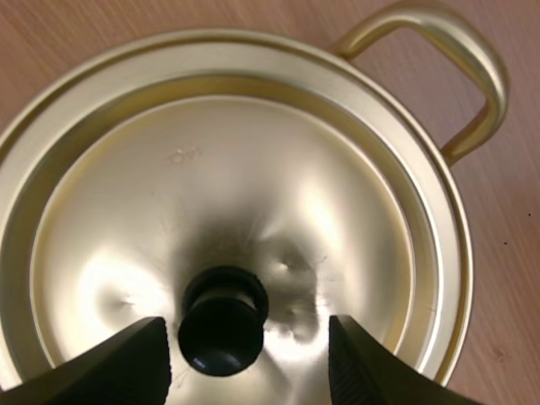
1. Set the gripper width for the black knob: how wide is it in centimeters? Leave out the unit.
2
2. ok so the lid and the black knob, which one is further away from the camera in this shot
lid
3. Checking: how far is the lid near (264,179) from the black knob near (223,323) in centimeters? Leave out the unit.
5
